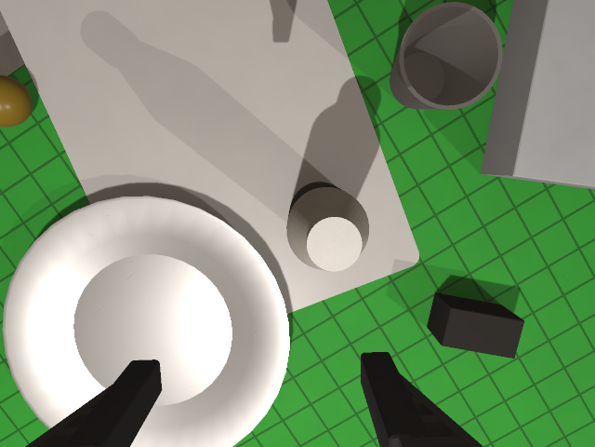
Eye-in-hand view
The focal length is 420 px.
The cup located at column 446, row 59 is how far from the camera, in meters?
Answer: 0.359 m.
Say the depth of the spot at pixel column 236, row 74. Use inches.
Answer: 14.8 in.
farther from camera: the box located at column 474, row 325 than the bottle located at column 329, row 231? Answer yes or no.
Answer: Yes.
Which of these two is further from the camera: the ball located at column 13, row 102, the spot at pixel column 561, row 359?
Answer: The spot at pixel column 561, row 359.
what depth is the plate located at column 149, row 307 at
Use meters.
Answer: 0.402 m.
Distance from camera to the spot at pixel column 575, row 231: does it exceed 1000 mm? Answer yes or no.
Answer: No.
